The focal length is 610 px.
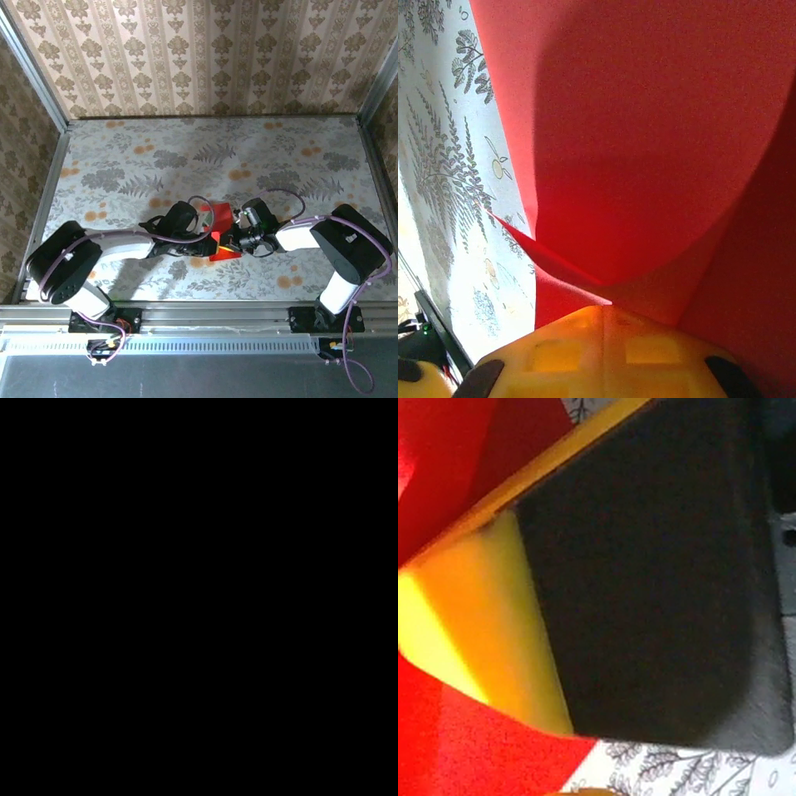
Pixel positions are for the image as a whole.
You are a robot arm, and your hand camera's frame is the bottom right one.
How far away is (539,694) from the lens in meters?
0.088

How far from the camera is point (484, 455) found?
0.123m

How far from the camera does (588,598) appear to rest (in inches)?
3.28

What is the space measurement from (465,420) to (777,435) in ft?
0.207

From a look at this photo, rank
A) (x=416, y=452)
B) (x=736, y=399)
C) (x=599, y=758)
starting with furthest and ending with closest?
(x=599, y=758), (x=416, y=452), (x=736, y=399)

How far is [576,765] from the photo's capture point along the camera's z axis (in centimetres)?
14.6

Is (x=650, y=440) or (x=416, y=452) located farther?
(x=416, y=452)

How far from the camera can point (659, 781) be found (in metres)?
0.170

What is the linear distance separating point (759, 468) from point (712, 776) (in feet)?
0.424

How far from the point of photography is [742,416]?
3.05 inches

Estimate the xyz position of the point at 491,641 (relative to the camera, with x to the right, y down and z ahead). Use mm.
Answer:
(-15, 6, 88)

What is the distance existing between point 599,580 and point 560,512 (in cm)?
1.1

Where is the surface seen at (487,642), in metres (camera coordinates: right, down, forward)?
(-0.016, 0.007, 0.088)

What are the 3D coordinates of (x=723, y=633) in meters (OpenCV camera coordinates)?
(0.018, 0.005, 0.085)

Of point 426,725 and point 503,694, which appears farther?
point 426,725

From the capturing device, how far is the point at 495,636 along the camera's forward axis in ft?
0.285

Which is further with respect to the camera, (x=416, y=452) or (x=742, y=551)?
(x=416, y=452)

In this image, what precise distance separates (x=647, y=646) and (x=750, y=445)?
30 millimetres

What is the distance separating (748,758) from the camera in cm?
20.2

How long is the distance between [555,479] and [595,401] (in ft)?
0.243

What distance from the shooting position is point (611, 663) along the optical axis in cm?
8.6

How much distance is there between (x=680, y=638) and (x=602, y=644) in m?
0.011

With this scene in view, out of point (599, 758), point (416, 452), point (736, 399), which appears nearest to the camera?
point (736, 399)
